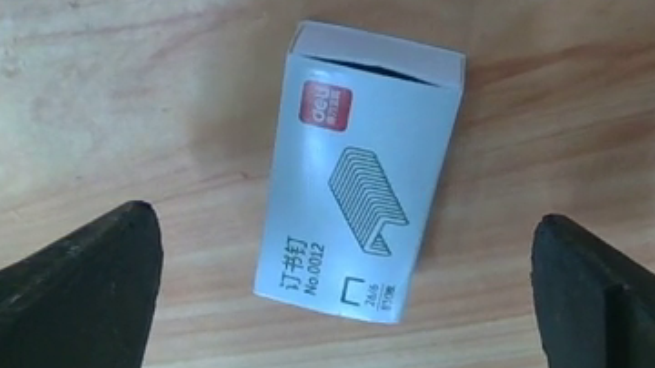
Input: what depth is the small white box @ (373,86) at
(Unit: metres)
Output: 0.130 metres
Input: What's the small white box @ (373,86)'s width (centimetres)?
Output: 2.9 centimetres
